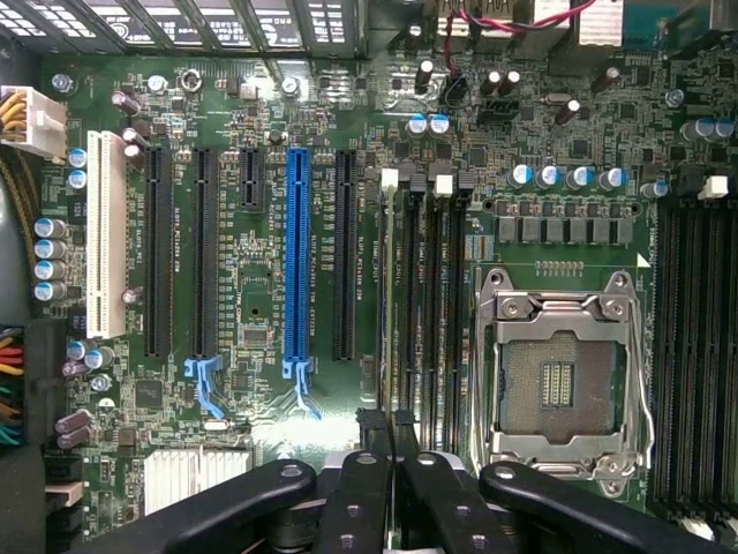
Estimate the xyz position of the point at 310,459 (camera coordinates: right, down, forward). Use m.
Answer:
(-0.026, 0.079, 0.202)

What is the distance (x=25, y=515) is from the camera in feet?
0.55

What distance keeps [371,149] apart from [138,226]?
4.25 inches

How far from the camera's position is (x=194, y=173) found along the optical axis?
0.19m

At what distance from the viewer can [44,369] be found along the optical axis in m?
0.18

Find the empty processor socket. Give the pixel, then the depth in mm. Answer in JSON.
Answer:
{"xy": [562, 375], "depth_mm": 199}

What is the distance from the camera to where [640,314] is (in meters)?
0.20

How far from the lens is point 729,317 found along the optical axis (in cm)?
19.9

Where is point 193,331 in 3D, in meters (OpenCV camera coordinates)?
(-0.075, 0.021, 0.195)

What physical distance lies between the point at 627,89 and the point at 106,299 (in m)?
0.24

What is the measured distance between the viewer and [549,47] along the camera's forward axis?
18.6 centimetres

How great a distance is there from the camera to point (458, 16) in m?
0.18

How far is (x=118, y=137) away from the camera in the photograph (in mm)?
189

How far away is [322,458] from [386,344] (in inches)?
2.33

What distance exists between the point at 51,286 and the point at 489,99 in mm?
201

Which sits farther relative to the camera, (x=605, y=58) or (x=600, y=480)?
(x=600, y=480)
